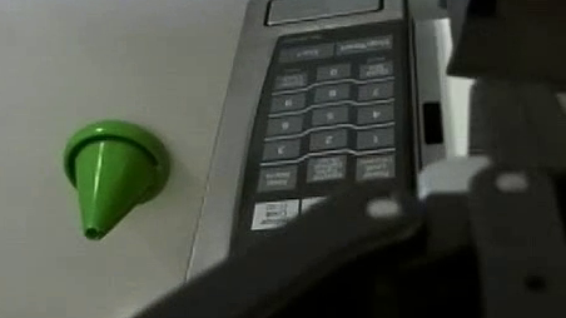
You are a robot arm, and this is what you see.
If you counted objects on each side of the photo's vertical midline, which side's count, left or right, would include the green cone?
Left.
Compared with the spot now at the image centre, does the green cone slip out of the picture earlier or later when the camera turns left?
Later.
